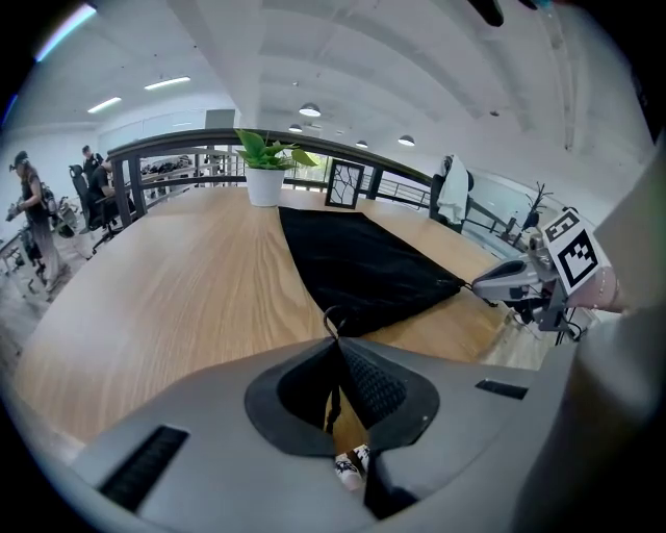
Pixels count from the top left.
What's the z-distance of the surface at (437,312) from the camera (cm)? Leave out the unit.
17

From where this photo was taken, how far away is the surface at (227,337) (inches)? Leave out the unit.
4

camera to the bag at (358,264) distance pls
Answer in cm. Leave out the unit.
22

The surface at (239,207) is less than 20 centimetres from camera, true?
No.

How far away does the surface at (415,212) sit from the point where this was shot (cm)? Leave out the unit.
81

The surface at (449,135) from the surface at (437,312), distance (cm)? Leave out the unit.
625

